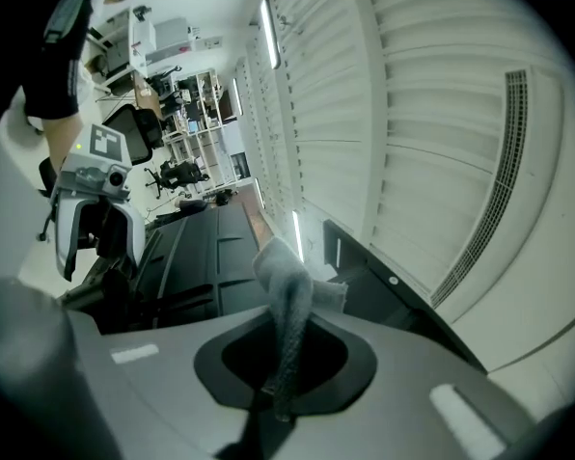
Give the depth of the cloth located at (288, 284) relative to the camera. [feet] About 0.3 ft.
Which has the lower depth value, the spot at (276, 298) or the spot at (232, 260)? The nearer one is the spot at (276, 298).
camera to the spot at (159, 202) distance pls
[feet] It's about 8.6 ft away.
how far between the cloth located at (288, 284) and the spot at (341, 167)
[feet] Around 6.1 ft.
